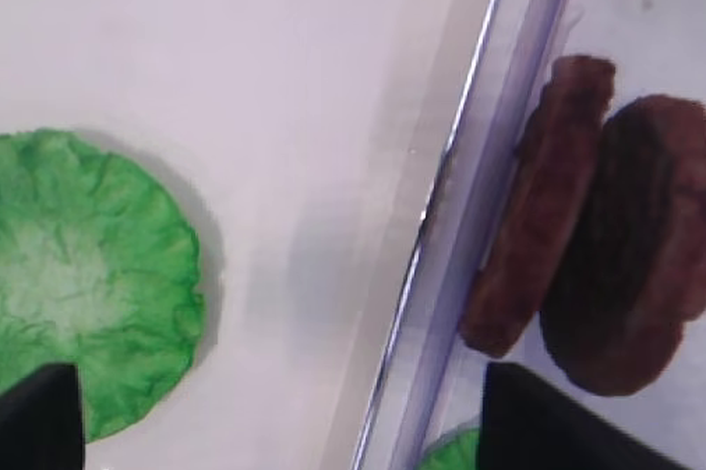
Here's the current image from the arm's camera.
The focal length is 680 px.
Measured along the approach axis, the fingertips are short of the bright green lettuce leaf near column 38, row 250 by 5.4in.
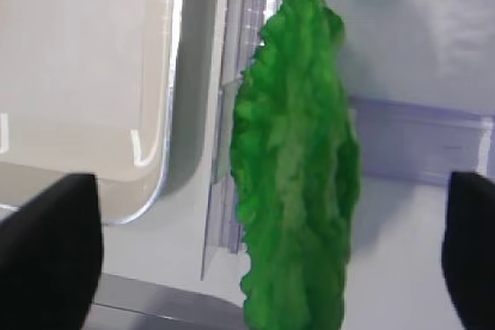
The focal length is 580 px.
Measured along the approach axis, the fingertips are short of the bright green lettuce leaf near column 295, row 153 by 1.3in.
